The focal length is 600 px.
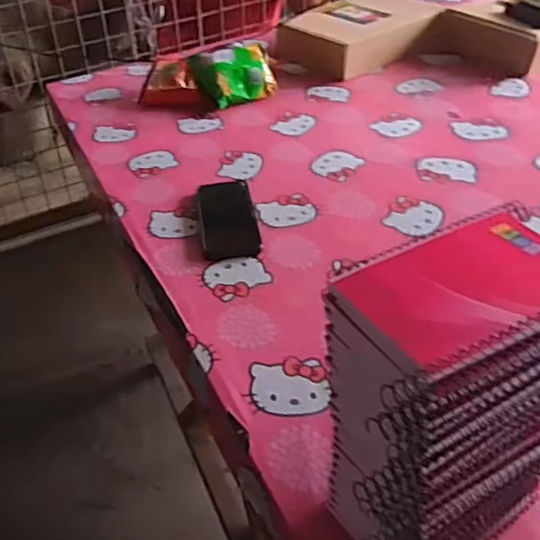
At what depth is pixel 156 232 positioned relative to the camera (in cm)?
82.3

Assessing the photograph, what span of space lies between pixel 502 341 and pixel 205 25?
1252 millimetres

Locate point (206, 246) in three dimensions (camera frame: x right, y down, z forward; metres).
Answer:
(-0.088, -0.032, 0.788)

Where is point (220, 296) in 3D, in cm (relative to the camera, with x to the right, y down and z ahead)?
(-6.4, 3.1, 72.2)

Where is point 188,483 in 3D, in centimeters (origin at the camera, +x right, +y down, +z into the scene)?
(-22.5, 56.0, 160.0)

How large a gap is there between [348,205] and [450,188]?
146 millimetres

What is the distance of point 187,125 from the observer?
106.7 centimetres

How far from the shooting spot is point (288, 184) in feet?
2.983

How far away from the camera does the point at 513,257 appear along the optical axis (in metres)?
0.378

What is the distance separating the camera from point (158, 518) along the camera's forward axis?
5.087 ft

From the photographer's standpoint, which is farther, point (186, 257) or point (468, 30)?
point (468, 30)

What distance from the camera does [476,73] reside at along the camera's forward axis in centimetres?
119.0

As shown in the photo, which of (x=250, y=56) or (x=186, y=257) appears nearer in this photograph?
(x=186, y=257)

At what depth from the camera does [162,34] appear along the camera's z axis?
134.9cm

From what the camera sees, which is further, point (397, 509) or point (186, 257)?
point (186, 257)

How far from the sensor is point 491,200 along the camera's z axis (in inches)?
33.74

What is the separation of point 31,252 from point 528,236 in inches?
60.33

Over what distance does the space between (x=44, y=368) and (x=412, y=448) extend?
171.5cm

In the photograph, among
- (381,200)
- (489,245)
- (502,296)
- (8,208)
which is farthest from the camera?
(8,208)

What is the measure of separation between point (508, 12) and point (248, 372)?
3.057 feet

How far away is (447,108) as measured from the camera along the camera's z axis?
3.552 feet

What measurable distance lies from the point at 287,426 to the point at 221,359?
107mm

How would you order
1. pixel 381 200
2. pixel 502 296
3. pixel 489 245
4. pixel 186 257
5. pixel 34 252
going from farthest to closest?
pixel 34 252
pixel 381 200
pixel 186 257
pixel 489 245
pixel 502 296
